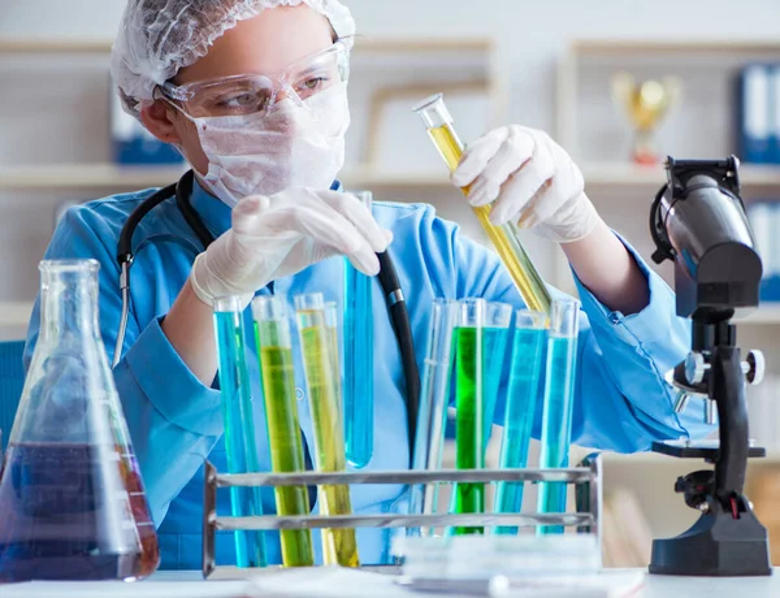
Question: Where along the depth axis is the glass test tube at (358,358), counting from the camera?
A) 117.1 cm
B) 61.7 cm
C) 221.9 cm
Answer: A

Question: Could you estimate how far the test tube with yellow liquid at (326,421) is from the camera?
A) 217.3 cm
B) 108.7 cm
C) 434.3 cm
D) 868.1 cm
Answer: B

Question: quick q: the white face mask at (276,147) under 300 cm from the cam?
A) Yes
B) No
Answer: A

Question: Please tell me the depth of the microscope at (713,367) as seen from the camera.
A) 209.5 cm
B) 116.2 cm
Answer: B

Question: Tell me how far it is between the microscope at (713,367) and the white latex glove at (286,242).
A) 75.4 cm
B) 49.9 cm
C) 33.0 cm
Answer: C

